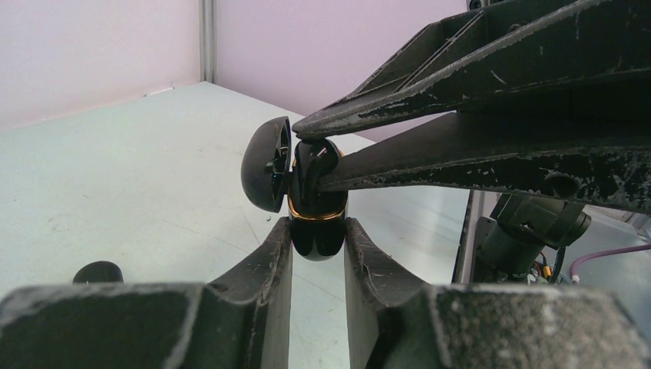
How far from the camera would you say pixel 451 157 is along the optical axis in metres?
0.103

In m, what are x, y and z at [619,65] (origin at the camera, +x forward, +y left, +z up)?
(0.076, -0.068, 0.028)

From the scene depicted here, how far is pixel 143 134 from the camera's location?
586 mm

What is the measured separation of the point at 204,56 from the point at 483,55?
914mm

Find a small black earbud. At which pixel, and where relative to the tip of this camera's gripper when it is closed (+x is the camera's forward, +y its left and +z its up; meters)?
[309, 165], offset (-0.036, 0.004, 0.024)

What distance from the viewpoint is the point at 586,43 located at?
0.078m

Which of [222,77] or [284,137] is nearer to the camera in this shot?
[284,137]

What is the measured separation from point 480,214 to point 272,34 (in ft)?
1.989

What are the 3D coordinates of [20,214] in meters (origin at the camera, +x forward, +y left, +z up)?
(0.387, 0.364, -0.034)

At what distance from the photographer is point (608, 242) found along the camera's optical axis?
559 mm

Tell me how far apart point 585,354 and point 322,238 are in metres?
0.094

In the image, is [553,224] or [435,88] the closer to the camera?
[435,88]

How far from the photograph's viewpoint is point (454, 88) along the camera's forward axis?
0.094 m

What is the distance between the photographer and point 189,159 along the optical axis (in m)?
0.547

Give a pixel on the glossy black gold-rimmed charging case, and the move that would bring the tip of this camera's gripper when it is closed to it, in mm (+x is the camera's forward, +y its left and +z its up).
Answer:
[316,231], offset (-30, 2, 1)

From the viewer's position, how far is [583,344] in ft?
0.101

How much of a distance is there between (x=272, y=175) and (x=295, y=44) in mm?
734

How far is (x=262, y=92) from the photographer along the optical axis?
862 mm

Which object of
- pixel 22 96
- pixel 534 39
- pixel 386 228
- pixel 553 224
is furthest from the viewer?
pixel 22 96
